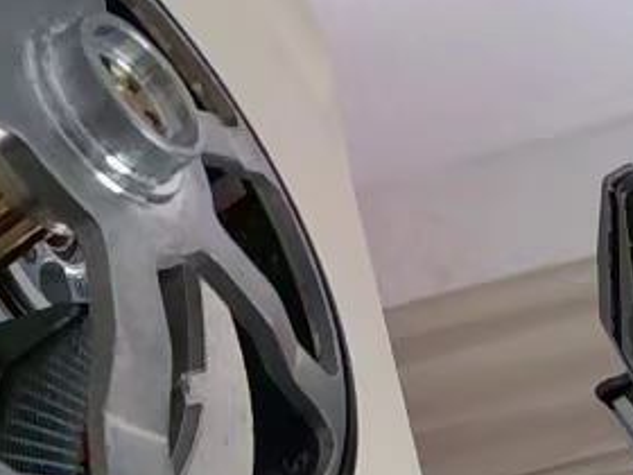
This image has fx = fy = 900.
The distance between the lens and the spot at (613, 213) is 15 centimetres.
The picture puts the spot at (308, 467) at a depth of 10 centimetres.
The scene depth at the spot at (120, 195) is 9 centimetres.
From the spot at (148, 161) to the spot at (308, 467) it is 4 centimetres.
The segment joining the spot at (66, 317) and the spot at (238, 188) has a length of 5 centimetres.
Along the camera's viewing axis, the spot at (238, 188) is 13 centimetres out.
The camera sees the spot at (66, 317) at a depth of 8 centimetres.
The picture puts the spot at (12, 14) at a depth of 9 centimetres.
